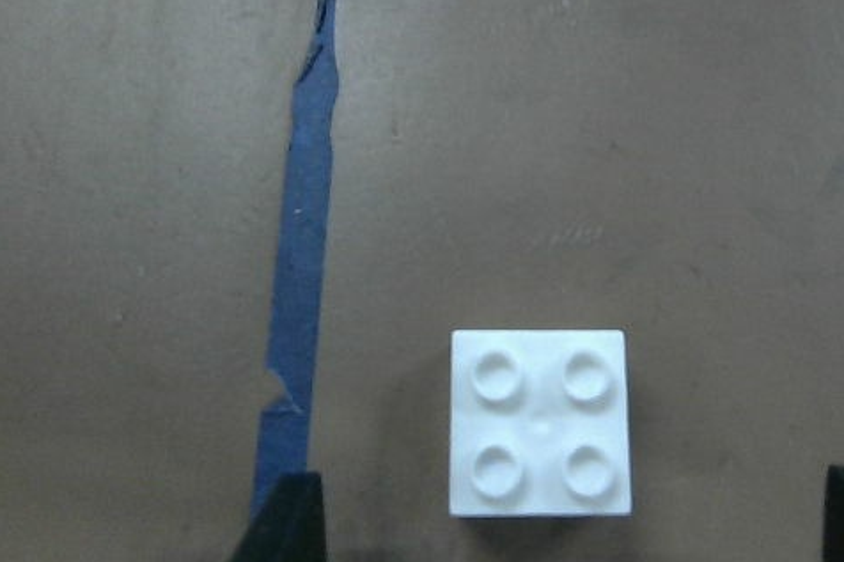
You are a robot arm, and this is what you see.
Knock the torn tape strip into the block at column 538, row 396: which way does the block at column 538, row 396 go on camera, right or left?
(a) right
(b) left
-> a
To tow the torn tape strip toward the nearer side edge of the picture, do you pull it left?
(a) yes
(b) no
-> a
